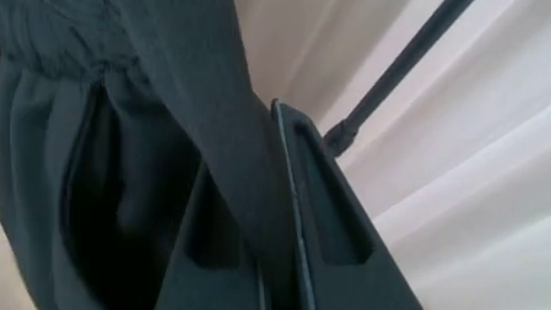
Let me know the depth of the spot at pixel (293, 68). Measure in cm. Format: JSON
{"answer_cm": 92.8}
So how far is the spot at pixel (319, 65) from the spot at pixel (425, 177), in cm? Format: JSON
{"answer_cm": 29.5}
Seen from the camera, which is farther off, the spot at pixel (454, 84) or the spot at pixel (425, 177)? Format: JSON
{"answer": "spot at pixel (425, 177)"}
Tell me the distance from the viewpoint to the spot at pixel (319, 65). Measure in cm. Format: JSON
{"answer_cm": 88.4}
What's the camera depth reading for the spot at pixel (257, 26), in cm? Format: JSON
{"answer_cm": 89.0}
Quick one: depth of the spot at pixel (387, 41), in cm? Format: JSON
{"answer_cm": 76.4}
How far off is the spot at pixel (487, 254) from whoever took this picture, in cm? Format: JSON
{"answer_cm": 96.4}
